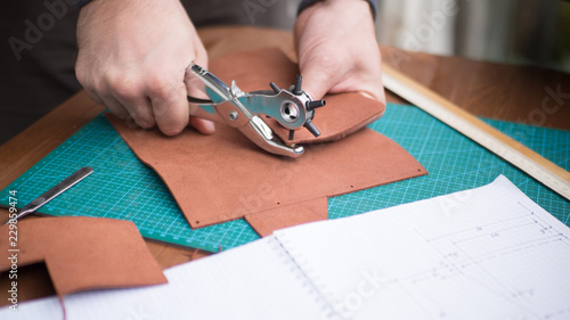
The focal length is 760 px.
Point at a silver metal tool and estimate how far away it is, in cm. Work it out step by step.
Location: (254, 109)
Edge pixels: (188, 92), (318, 130)
Apparent size = √((318 − 188)² + (130 − 92)²) = 135 px
Actual size ≈ 11.2 cm
Depth = focal length × actual size ÷ apparent size = 760 × 11.2 ÷ 135 = 63.1 cm
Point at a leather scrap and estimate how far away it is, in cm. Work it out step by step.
Location: (260, 172)
Edge pixels: (141, 161), (406, 152)
Apparent size = √((406 − 141)² + (161 − 152)²) = 265 px
Actual size ≈ 22.1 cm
Depth = focal length × actual size ÷ apparent size = 760 × 22.1 ÷ 265 = 63.4 cm
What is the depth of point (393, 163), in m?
0.653
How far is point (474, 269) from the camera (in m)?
0.542
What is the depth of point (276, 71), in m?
0.760
